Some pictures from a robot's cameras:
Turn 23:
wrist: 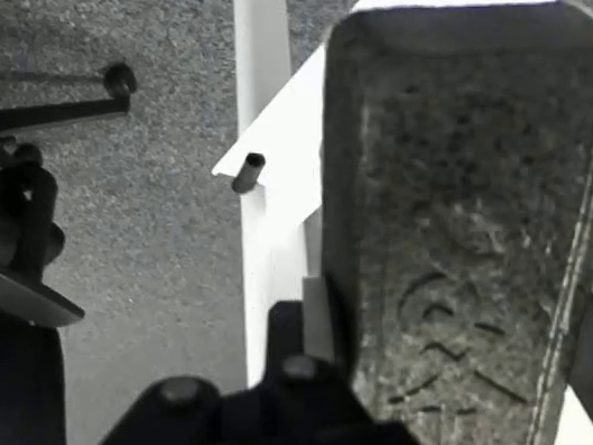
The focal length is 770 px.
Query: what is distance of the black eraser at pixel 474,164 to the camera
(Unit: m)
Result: 0.13
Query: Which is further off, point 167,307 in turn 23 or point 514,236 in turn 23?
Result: point 167,307 in turn 23
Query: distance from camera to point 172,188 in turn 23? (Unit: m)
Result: 2.07
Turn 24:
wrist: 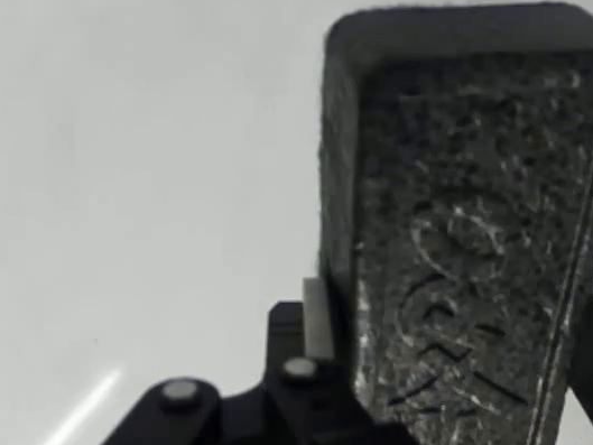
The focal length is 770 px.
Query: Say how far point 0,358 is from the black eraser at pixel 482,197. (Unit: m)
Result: 0.37
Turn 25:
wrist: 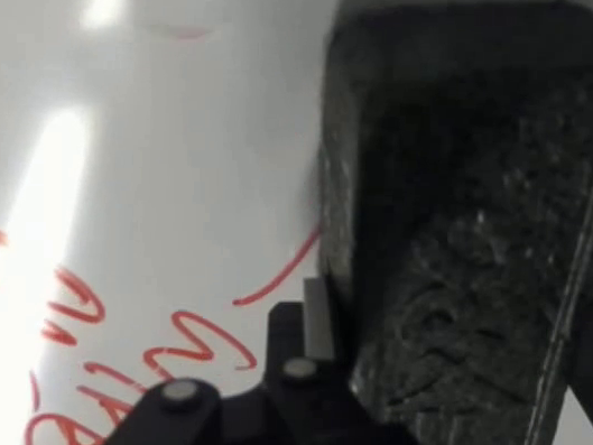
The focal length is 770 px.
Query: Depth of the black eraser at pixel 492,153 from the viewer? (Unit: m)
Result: 0.12
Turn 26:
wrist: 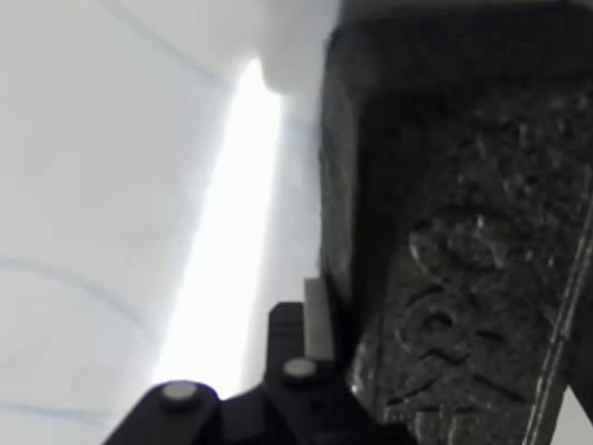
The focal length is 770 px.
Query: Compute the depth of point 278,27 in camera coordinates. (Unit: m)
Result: 0.14
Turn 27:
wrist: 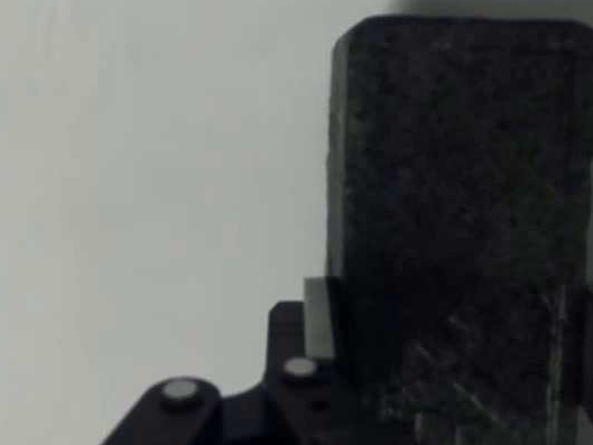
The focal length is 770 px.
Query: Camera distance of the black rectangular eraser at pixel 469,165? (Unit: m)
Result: 0.15
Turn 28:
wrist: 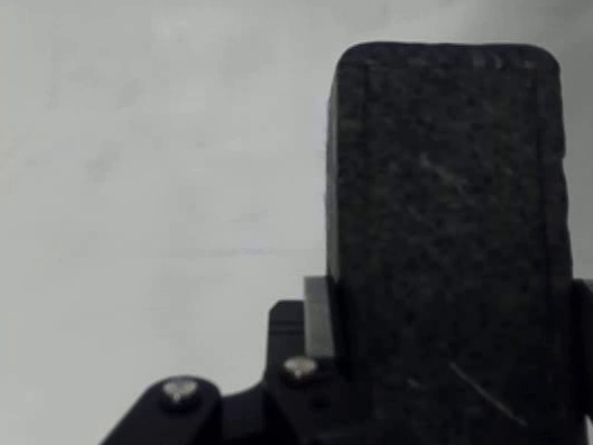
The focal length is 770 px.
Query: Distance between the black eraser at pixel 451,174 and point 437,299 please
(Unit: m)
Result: 0.03
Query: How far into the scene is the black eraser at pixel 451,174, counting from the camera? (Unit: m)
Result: 0.17
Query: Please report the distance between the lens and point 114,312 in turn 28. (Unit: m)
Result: 0.32
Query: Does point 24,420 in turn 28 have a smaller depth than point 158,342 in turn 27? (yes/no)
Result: no
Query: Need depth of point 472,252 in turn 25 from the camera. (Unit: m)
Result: 0.13
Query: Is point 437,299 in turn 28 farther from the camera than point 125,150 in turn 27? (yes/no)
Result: no
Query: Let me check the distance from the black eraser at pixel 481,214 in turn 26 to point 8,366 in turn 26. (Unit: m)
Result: 0.14
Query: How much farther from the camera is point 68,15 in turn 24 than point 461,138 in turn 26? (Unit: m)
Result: 0.23
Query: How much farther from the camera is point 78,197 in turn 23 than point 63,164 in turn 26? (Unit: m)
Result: 1.90
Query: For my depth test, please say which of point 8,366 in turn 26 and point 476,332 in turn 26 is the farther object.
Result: point 8,366 in turn 26
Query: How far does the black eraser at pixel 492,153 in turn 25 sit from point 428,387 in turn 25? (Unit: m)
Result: 0.05
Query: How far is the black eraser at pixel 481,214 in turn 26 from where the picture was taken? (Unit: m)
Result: 0.13
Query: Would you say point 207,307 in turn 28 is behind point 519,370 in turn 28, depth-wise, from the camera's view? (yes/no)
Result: yes
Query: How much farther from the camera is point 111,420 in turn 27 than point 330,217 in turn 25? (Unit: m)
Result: 0.06
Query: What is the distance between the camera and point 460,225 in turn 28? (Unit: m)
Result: 0.16
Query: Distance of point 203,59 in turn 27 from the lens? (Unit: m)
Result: 0.19
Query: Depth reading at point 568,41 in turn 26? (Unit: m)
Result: 0.12
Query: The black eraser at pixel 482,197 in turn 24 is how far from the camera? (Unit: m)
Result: 0.13
